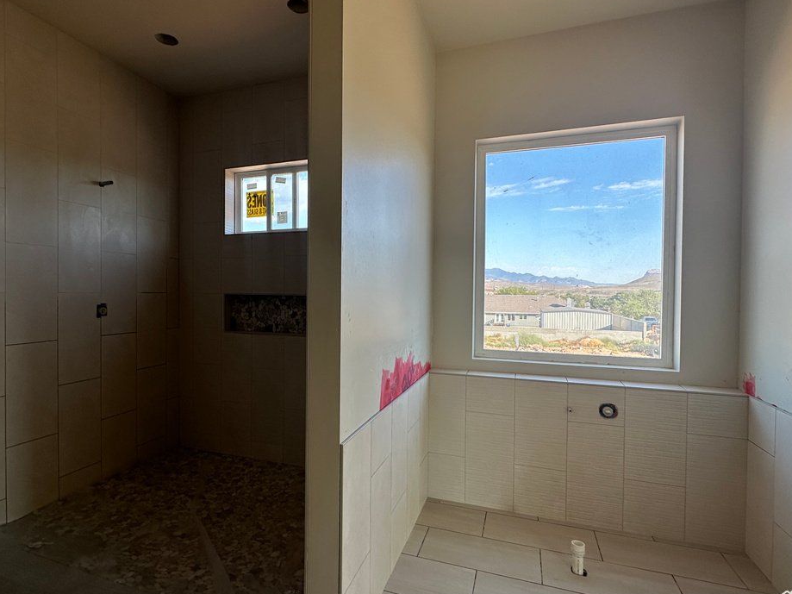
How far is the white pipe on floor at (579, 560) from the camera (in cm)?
175.4
